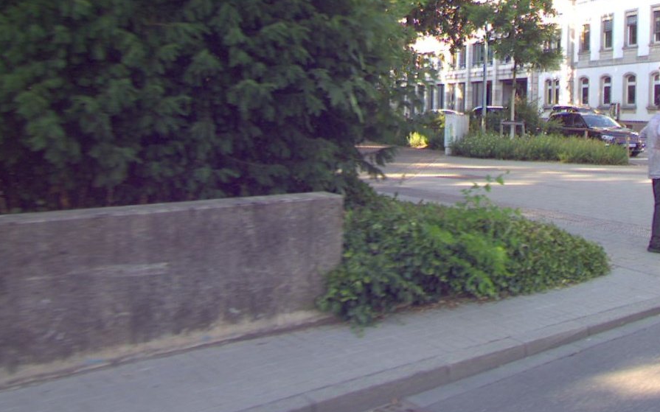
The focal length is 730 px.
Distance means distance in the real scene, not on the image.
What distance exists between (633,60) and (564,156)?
2781 centimetres

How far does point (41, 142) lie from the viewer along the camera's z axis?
4513 millimetres

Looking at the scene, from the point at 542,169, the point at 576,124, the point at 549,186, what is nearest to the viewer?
the point at 549,186

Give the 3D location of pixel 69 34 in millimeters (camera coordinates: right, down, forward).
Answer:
(-1691, -1076, 4725)

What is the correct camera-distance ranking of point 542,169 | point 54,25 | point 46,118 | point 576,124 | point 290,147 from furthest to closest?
point 576,124
point 542,169
point 290,147
point 46,118
point 54,25

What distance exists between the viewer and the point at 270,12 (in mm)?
5523

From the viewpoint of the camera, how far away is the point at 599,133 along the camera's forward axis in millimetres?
24903

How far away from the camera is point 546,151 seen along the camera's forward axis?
21841 mm

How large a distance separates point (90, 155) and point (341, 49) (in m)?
2.08

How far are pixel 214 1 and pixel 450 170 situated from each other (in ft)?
39.5

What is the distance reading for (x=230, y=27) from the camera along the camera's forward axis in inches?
199

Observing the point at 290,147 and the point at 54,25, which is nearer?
the point at 54,25

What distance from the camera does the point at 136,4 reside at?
16.6ft

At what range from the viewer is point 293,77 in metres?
6.24

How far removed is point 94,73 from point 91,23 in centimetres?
36

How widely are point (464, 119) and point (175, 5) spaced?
21.5m

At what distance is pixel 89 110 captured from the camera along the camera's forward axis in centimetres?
479

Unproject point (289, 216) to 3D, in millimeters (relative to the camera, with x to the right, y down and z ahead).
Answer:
(-261, 59, 4795)

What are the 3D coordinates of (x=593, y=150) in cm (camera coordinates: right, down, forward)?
(781, -158, 2144)

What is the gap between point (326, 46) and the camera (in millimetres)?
5878

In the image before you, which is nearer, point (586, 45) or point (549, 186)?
point (549, 186)

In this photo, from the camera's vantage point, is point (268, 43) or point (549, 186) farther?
point (549, 186)

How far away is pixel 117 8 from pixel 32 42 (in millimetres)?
581
